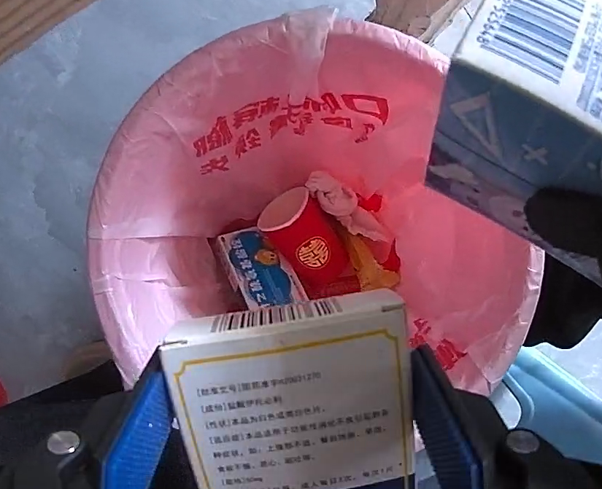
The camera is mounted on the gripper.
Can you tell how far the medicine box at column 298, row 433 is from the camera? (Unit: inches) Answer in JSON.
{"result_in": 4.1}

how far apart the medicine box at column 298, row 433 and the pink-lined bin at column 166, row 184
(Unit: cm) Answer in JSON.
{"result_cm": 21.8}

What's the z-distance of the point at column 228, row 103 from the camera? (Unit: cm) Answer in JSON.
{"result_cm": 27.5}

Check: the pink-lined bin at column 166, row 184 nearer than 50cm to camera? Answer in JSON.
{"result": true}

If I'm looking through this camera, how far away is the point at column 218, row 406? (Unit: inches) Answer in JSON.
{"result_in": 4.0}

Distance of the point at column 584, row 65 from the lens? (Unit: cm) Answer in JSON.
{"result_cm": 6.8}

